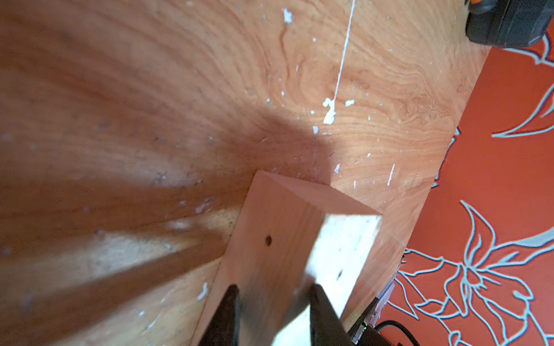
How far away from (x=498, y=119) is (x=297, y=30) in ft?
2.290

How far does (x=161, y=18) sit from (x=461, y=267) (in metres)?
0.816

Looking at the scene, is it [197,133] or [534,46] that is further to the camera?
[534,46]

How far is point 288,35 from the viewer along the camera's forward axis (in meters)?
0.091

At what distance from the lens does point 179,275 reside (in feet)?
0.310

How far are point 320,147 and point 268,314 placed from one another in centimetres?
8.6

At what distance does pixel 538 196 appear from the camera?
0.521 metres

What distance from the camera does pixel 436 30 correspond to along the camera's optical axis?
21.1cm

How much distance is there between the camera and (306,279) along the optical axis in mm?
87

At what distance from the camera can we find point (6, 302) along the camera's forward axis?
5.8 centimetres

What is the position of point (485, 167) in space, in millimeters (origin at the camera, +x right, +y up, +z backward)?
(517, 13, -576)

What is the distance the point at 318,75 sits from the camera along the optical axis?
113 mm

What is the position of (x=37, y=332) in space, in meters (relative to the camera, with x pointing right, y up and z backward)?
(-0.067, -0.042, -0.065)

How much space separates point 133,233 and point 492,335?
862 millimetres

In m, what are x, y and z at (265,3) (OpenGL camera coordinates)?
(-0.004, 0.055, -0.078)

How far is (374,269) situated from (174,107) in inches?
16.76

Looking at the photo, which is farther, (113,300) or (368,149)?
(368,149)

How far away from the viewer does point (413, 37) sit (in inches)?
7.09

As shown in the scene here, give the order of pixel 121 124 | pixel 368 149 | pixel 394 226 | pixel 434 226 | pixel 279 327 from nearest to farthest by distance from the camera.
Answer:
1. pixel 121 124
2. pixel 279 327
3. pixel 368 149
4. pixel 394 226
5. pixel 434 226

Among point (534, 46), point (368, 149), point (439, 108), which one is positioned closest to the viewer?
point (368, 149)

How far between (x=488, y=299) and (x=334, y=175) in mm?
713

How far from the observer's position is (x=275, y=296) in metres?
0.089

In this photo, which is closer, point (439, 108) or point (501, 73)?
point (439, 108)
